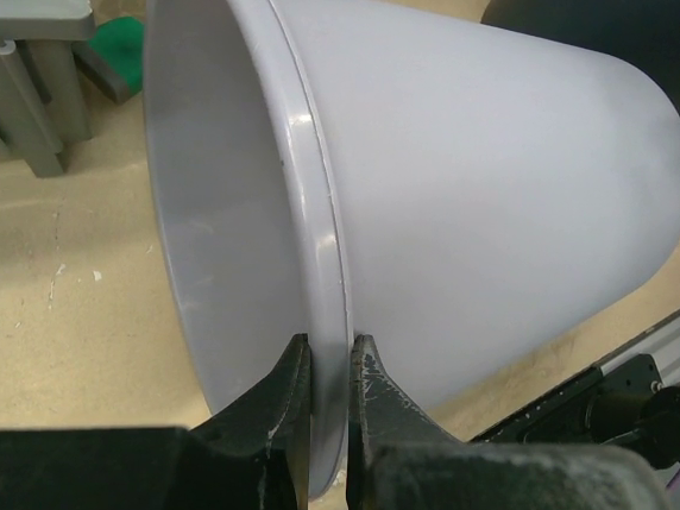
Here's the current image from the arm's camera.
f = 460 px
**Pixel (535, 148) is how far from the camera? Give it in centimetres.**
17.4 centimetres

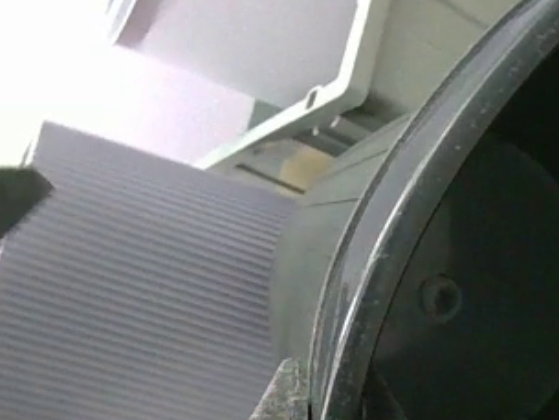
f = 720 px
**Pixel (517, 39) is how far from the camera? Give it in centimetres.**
10.0 centimetres

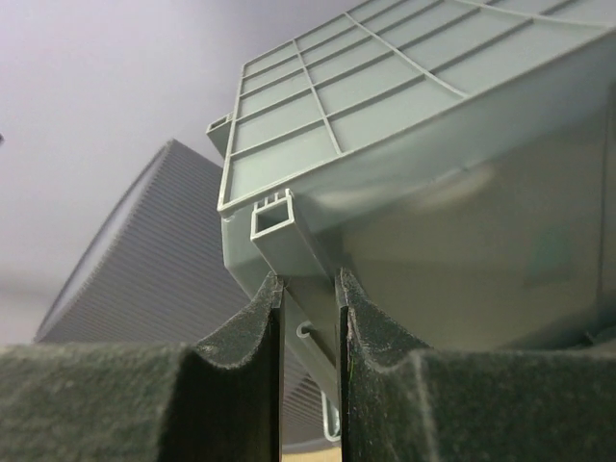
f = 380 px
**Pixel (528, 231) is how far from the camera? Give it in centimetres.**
15.6 centimetres

